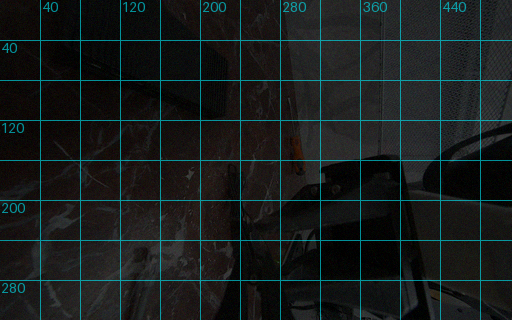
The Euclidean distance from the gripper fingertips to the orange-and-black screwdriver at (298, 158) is 15.8 inches.
